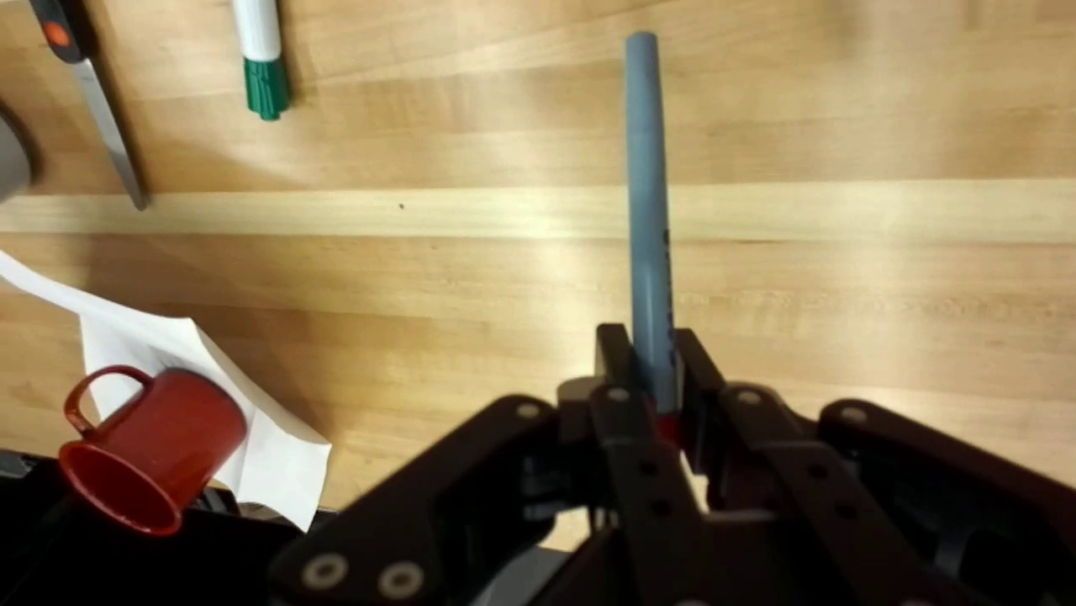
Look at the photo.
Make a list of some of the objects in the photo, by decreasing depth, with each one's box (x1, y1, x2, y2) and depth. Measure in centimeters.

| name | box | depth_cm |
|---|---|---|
| white paper | [0, 251, 330, 530] | 47.6 |
| red mug | [58, 365, 246, 536] | 39.4 |
| green-capped white marker | [232, 0, 289, 120] | 27.8 |

